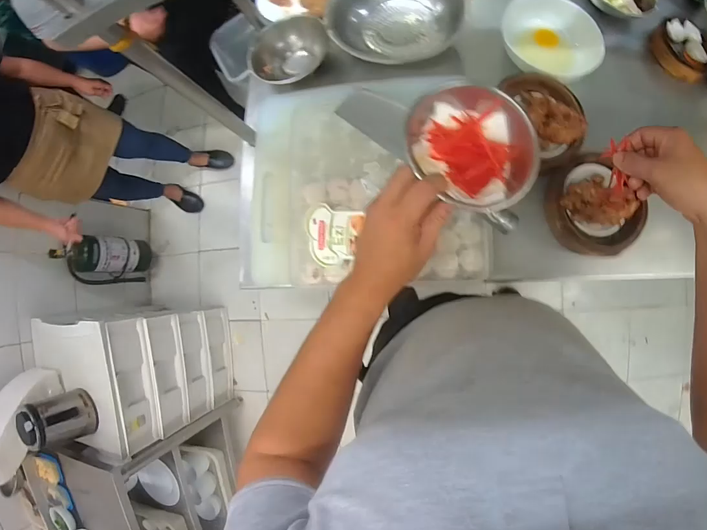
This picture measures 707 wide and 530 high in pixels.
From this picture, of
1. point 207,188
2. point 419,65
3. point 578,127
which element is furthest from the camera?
point 207,188

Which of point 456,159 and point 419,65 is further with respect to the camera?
point 419,65

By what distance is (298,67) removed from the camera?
0.673m

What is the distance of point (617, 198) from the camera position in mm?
496

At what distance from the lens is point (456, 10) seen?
57.6cm

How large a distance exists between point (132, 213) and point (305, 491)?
6.446 ft

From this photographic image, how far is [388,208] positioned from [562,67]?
511 millimetres

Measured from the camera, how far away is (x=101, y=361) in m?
0.917

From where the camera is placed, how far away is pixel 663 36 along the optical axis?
0.517 metres

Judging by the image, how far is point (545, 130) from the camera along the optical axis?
0.531 metres

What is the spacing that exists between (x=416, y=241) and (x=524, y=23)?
564 millimetres

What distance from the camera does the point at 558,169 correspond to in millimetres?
563

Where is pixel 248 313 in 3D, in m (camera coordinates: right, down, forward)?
(-0.444, 0.197, 1.623)

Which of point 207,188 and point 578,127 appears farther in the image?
point 207,188

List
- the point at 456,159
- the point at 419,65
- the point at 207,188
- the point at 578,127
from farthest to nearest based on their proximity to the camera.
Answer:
1. the point at 207,188
2. the point at 419,65
3. the point at 578,127
4. the point at 456,159

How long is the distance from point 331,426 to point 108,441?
0.882 metres

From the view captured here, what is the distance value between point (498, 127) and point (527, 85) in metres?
0.204

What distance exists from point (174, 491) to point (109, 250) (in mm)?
905

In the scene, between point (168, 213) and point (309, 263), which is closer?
point (309, 263)

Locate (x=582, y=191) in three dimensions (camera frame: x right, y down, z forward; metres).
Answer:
(0.329, -0.114, 0.506)

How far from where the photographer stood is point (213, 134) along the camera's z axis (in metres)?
1.650

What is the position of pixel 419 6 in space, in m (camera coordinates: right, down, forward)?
(0.107, -0.504, 0.644)

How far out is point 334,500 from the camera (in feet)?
0.760
